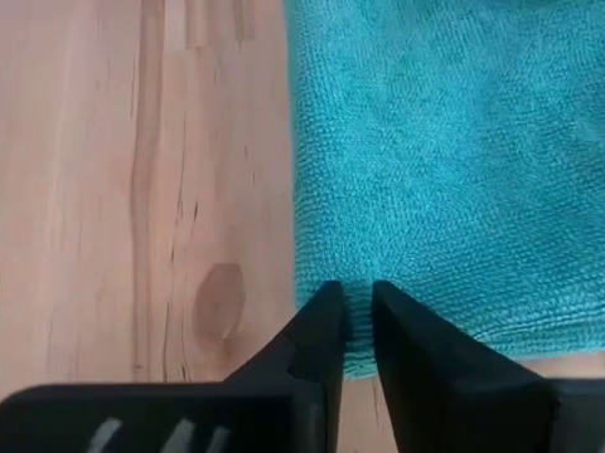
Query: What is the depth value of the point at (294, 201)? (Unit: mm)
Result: 132 mm from the camera.
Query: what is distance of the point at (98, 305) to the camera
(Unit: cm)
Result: It's 13.8 cm away.
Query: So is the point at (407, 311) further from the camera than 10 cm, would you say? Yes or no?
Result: No.
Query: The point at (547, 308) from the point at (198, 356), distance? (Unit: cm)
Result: Roughly 10.2 cm.
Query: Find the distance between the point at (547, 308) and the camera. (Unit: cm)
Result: 10.7 cm or so.
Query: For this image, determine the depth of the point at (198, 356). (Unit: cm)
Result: Somewhere near 12.7 cm.
